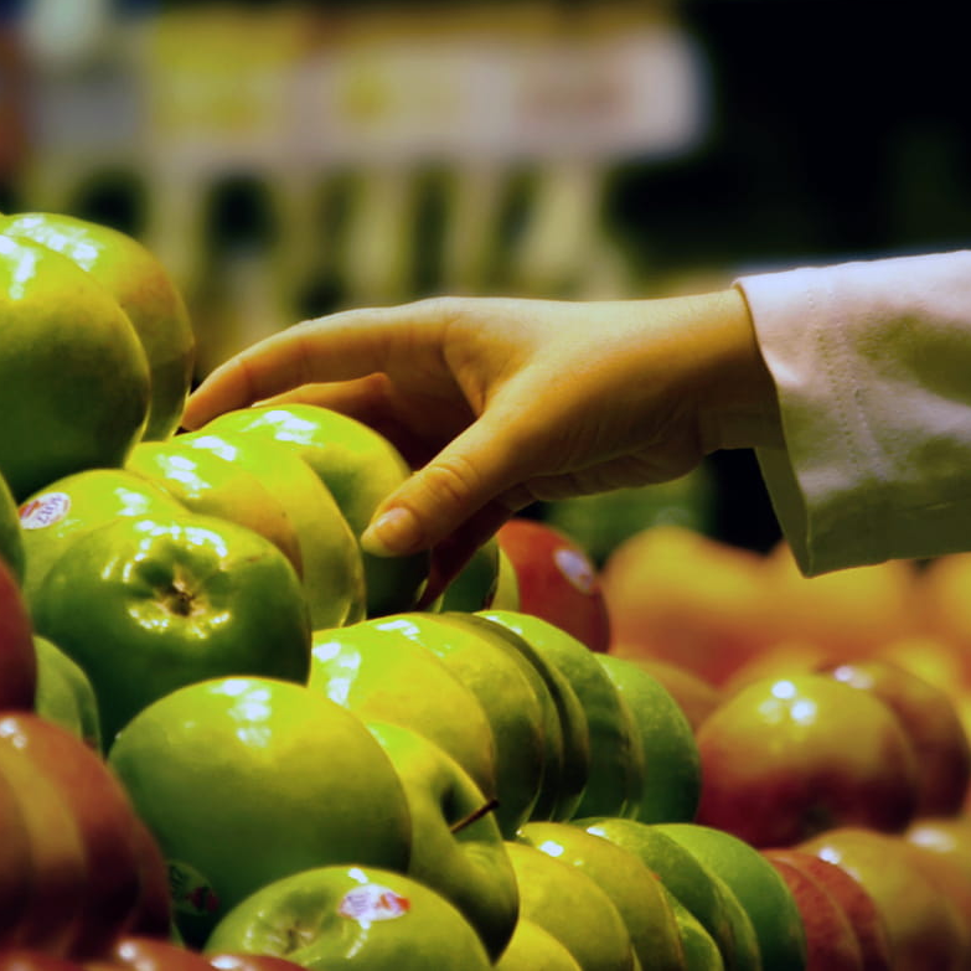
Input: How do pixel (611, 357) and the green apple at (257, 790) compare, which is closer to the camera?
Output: The green apple at (257, 790).
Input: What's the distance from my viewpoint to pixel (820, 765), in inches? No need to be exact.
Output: 47 in.
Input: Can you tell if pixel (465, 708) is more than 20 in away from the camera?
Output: Yes.
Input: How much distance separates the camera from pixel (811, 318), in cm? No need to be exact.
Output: 111 cm.
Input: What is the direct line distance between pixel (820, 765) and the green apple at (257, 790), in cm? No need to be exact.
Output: 34 cm.
